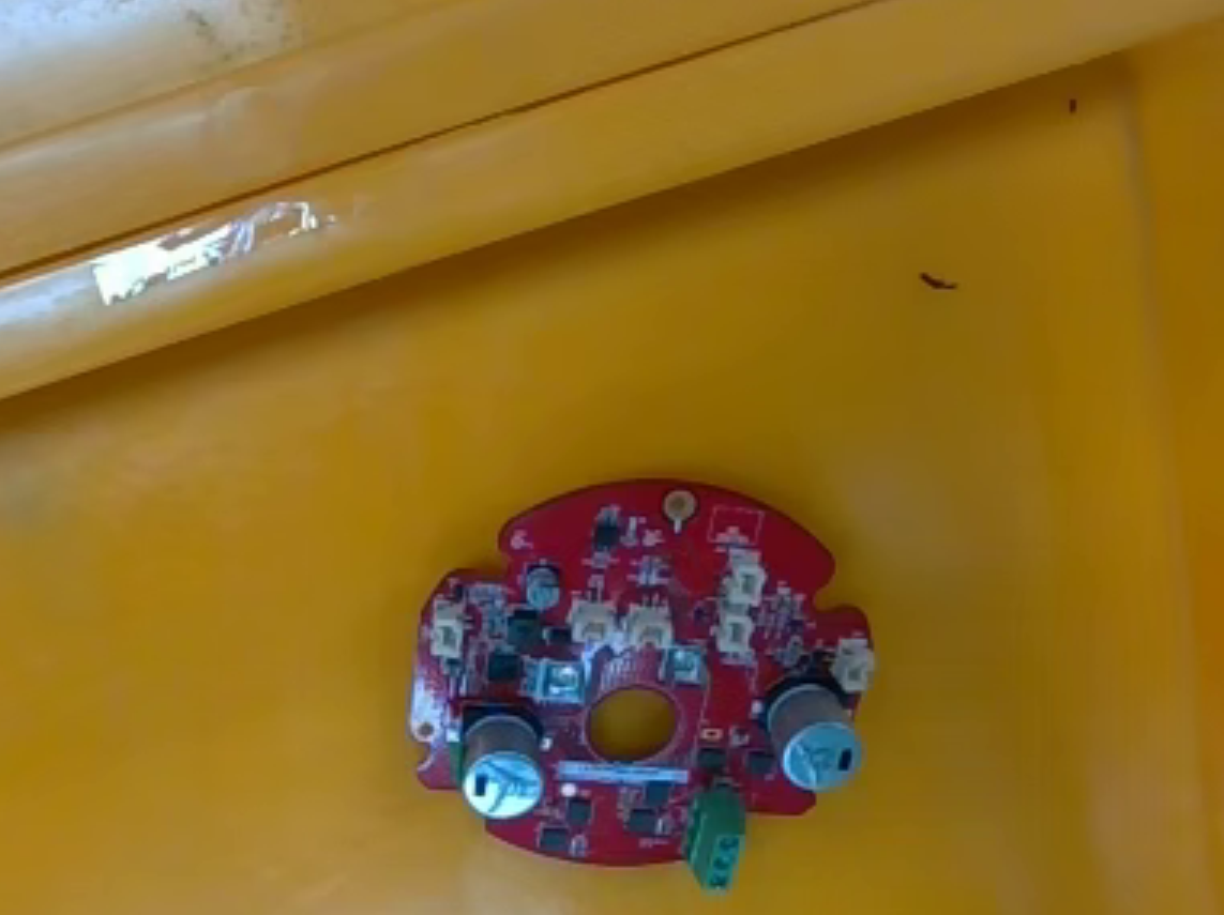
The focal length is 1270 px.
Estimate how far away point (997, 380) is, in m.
0.25
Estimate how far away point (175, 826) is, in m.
0.27
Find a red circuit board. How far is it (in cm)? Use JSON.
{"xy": [718, 608], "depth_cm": 24.5}
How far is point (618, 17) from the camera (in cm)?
16.3
